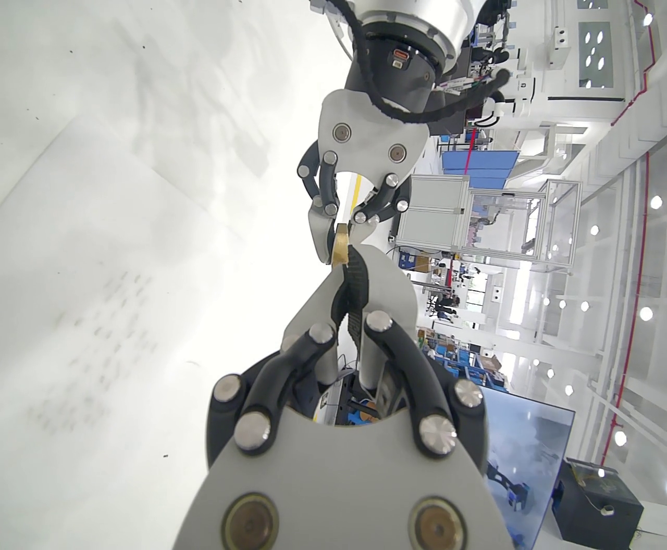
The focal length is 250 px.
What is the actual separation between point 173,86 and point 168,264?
0.582 feet

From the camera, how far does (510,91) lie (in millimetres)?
3164

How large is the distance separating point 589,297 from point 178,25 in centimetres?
834.9

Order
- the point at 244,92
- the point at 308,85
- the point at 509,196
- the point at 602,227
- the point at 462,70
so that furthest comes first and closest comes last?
the point at 602,227 > the point at 462,70 > the point at 509,196 > the point at 308,85 > the point at 244,92

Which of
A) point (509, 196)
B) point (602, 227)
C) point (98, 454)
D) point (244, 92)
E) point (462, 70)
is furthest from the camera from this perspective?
point (602, 227)

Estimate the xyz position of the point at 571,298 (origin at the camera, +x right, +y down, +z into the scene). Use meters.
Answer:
(5.997, 0.876, 5.898)

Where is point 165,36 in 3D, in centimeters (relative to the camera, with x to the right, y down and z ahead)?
(-16.0, -21.6, 20.9)

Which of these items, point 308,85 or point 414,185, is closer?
point 308,85

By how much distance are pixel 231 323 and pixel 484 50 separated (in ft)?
16.705

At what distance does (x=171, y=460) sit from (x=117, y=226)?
294 millimetres

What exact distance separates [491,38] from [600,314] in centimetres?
634.6

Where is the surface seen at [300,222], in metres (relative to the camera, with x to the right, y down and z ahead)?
(-0.059, -0.075, 0.441)

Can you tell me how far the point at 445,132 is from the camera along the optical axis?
12.459ft

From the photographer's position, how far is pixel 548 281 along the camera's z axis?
6.166m

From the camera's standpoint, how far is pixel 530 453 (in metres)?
1.606

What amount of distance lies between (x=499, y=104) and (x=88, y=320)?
4.320 metres

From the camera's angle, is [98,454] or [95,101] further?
[98,454]

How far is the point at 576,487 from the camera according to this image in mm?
2002

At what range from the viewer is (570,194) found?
8.088ft

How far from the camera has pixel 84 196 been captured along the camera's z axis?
18.4 cm

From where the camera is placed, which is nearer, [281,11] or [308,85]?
[281,11]

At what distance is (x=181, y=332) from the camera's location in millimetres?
278

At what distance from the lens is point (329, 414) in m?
2.387
